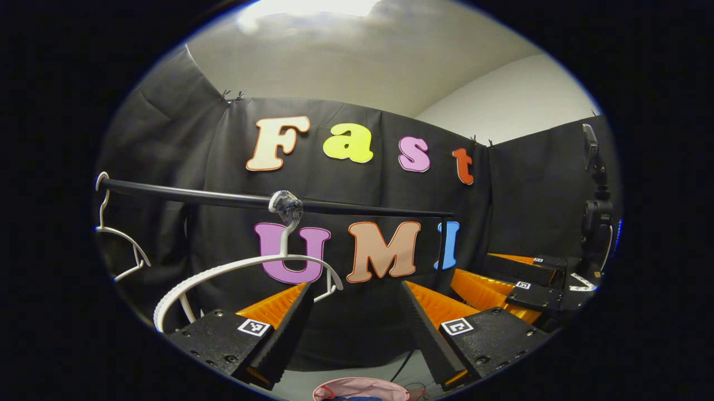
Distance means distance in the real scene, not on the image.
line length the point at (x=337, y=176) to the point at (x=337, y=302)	61 cm
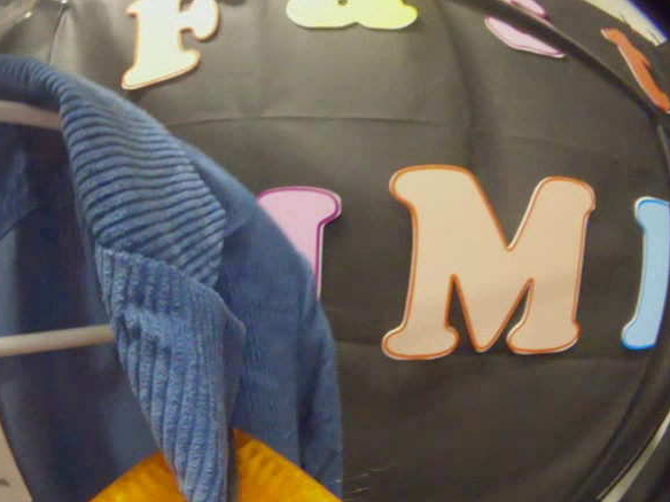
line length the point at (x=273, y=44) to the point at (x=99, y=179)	60 cm
